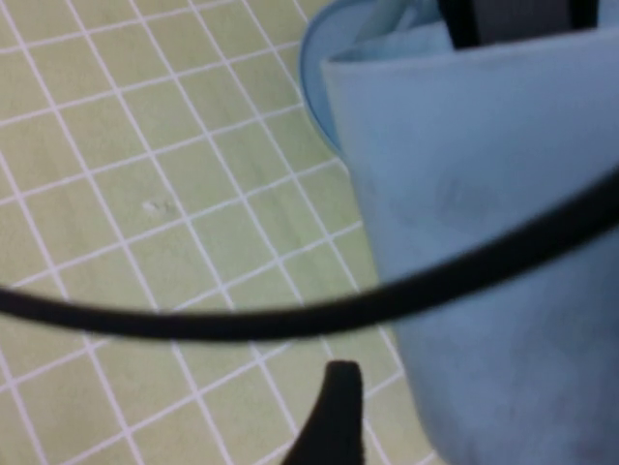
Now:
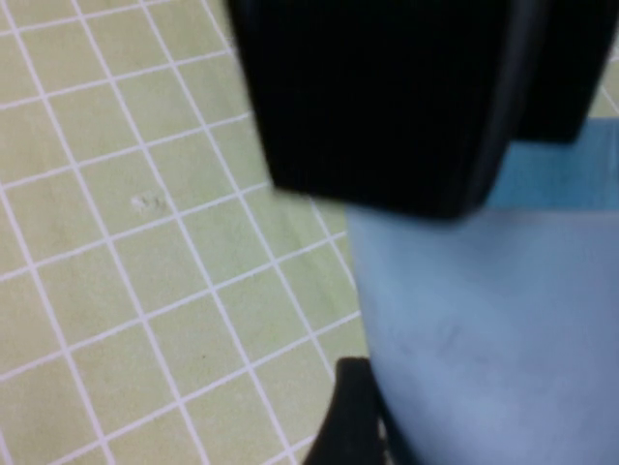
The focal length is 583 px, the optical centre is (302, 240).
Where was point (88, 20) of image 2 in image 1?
[92, 35]
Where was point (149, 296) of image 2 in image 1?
[164, 296]
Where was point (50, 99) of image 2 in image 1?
[61, 110]
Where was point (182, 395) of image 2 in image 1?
[199, 388]
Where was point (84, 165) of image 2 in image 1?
[97, 172]
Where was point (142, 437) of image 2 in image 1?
[164, 426]
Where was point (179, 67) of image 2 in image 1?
[180, 78]
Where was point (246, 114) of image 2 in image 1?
[244, 122]
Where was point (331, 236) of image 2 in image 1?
[329, 236]
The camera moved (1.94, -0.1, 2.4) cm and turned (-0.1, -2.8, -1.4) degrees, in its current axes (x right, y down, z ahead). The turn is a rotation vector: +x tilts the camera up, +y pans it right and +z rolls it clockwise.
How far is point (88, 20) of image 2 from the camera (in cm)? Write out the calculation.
Match in image 1: (92, 35)
Lens distortion: small
Without the rotation = (92, 35) rotated by (0.1, 2.8, 1.4) degrees = (129, 32)
Disparity in x = 129 - 88 = 41 px
Pixels from centre = 129 - 302 = -173 px
Depth = (focal length * move right - pixels from centre * move ahead) / disparity = (583 * 1.94 - (-173) * 2.4) / 41 = (1131.02 - (-415.2)) / 41 = 1546.22 / 41 = 37.7 cm
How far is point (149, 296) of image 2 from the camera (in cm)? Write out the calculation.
Match in image 1: (164, 296)
Lens distortion: small
Without the rotation = (164, 296) rotated by (0.1, 2.8, 1.4) degrees = (192, 291)
Disparity in x = 192 - 149 = 43 px
Pixels from centre = 192 - 302 = -110 px
Depth = (focal length * move right - pixels from centre * move ahead) / disparity = (583 * 1.94 - (-110) * 2.4) / 43 = (1131.02 - (-264)) / 43 = 1395.02 / 43 = 32.4 cm
